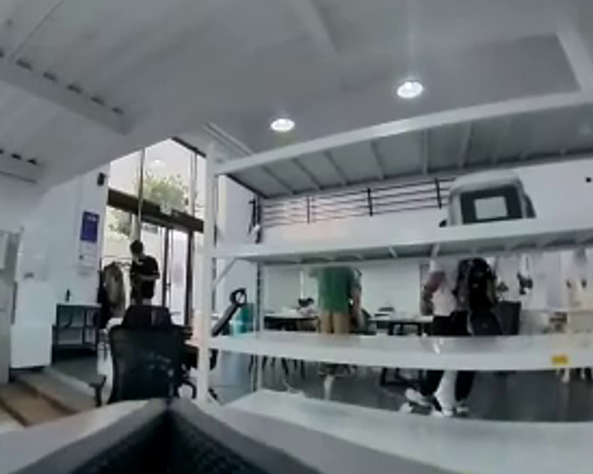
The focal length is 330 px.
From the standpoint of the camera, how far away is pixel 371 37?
6.424 ft

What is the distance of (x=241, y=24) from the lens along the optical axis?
189.2 cm

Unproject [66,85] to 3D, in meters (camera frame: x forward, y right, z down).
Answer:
(2.039, -1.752, -1.280)

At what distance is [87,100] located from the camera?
87.82 inches

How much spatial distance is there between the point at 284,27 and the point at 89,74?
1.487m

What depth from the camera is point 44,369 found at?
113.78 inches

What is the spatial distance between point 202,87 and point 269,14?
0.865 meters

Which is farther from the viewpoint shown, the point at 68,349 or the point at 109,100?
the point at 68,349

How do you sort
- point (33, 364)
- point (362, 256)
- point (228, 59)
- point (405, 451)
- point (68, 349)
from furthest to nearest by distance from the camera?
point (68, 349) > point (33, 364) > point (228, 59) > point (362, 256) > point (405, 451)

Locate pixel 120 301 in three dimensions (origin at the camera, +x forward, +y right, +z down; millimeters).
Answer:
(4254, -2521, 986)

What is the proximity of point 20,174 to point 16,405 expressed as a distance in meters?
2.888

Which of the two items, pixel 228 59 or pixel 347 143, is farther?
pixel 228 59

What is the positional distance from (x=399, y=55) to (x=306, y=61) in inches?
24.03

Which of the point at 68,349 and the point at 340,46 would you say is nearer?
the point at 340,46

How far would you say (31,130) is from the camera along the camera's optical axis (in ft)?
8.457

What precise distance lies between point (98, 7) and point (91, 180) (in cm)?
343.4

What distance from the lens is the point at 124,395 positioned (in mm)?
1716

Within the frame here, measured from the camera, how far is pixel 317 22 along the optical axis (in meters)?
1.729

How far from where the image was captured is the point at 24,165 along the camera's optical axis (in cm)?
315.6

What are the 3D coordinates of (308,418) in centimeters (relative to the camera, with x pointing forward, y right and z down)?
(150.5, 10.0, 85.7)

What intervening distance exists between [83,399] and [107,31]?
3.040 meters

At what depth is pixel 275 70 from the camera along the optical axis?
2.253m

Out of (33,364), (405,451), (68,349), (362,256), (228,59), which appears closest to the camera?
(405,451)
